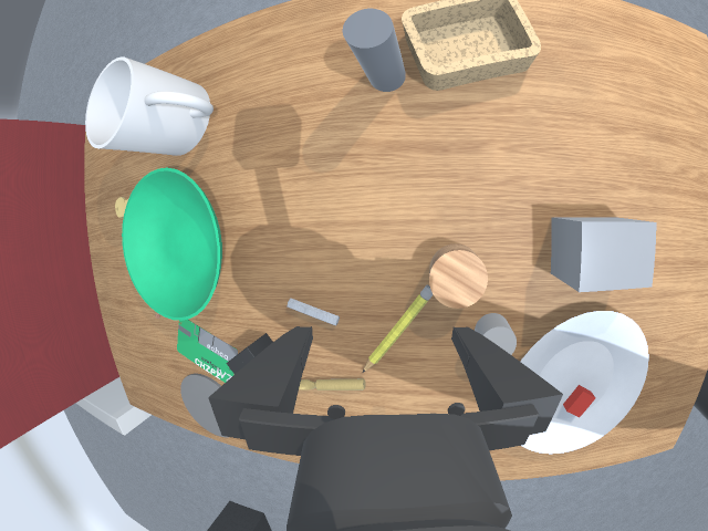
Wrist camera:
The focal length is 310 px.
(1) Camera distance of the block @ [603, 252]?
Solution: About 15.2 cm from the camera.
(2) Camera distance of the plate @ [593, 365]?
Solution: About 21.0 cm from the camera.
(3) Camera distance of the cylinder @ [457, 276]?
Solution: About 19.9 cm from the camera.
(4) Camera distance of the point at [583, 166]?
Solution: About 18.9 cm from the camera.
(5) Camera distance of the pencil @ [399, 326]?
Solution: About 24.3 cm from the camera.
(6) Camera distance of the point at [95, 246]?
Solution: About 34.2 cm from the camera.
